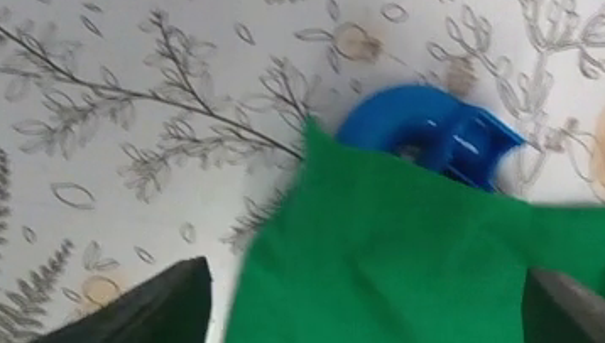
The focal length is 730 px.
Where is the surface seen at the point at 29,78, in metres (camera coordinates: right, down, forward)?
(-0.066, -0.023, 0.186)

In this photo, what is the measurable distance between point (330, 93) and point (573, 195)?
7.8 centimetres

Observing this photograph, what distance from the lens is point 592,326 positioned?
4.03 inches

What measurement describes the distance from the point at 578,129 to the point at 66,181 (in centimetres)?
14.1

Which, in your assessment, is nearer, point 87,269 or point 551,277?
point 551,277

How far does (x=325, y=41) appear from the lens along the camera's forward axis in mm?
192

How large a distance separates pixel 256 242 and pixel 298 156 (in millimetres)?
26

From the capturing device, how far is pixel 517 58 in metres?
0.199

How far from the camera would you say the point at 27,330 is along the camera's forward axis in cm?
19.7

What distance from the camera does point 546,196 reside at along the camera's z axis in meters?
0.207

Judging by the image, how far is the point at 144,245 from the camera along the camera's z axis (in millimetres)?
197

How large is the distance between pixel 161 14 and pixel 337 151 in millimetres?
56

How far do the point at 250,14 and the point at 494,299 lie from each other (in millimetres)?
105

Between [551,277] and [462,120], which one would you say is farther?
[462,120]

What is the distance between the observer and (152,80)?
0.190 m

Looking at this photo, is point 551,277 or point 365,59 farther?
point 365,59

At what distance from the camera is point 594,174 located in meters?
0.207

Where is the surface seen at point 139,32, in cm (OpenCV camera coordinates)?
(-4.0, -3.4, 18.7)

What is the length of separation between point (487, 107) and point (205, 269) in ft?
0.301

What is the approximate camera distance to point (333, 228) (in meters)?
0.197

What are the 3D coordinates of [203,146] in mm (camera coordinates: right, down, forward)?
(-25, -6, 194)
